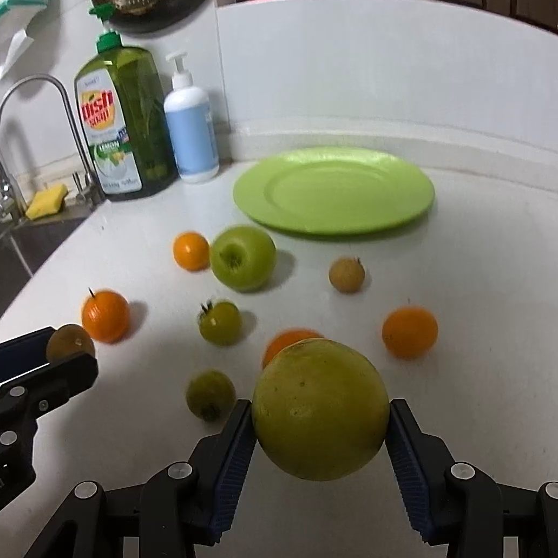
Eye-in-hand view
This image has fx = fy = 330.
Prompt: Trimming the image from the top edge downward, which of the white pump bottle at 190,124 or the green apple stays visible longer?
Response: the green apple

Prompt: Is it true that the white pump bottle at 190,124 is anywhere but the right half of the image?
Response: yes

Prompt: In this frame rotated by 180 degrees, is the green apple to the left or right of the dish soap bottle at 123,124?
Response: left

Prompt: If the green apple started tipping sideways toward the small brown fruit at 346,275, which side of the green apple, right or left as the camera sees it, would need a brace?
Response: right

Prompt: For someone opposite the camera, to bring the small brown fruit at 346,275 closer to the white pump bottle at 190,124, should I say move it to your right or left?
Response: right

